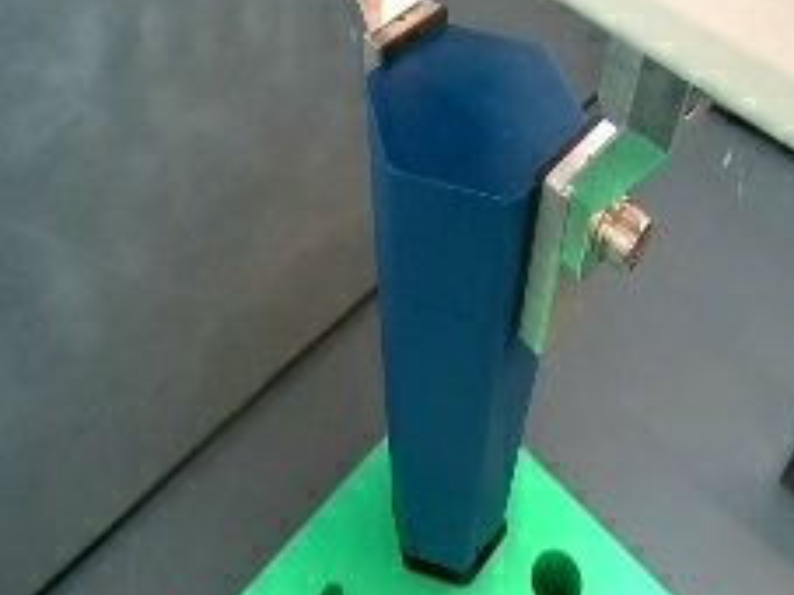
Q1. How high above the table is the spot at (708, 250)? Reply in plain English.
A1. Its height is 0.0 inches.

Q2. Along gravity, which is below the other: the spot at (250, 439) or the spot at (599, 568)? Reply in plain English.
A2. The spot at (250, 439) is lower.

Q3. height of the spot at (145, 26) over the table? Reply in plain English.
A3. It's 5.2 inches up.

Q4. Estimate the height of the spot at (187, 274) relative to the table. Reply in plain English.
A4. Its height is 2.2 inches.

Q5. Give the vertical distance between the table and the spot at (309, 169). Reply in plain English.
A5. Its height is 2.4 inches.

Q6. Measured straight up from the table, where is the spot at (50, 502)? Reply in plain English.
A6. It's 1.0 inches up.

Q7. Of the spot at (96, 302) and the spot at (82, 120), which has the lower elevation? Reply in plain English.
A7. The spot at (96, 302) is lower.

